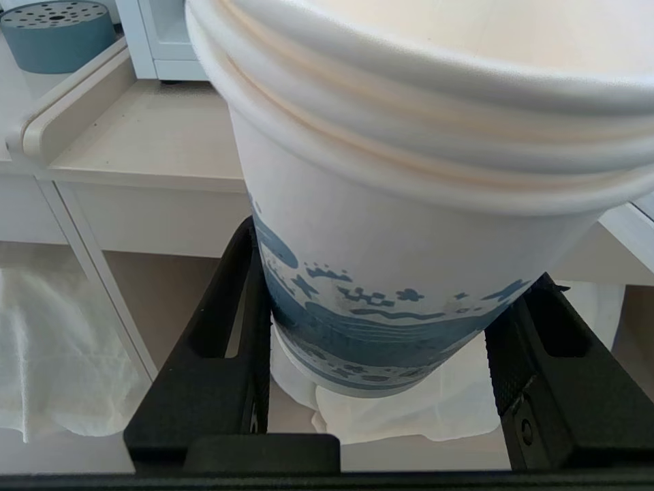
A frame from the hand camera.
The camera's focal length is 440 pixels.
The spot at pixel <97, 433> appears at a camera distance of 71.6 cm.
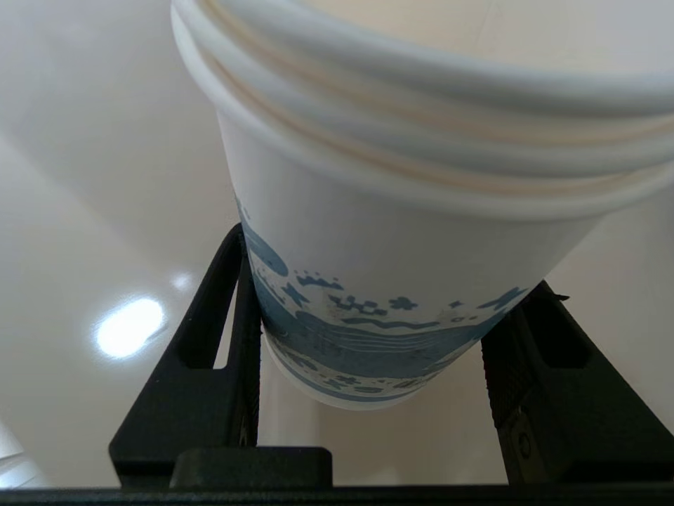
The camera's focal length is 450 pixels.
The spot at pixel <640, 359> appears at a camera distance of 16.7 cm.
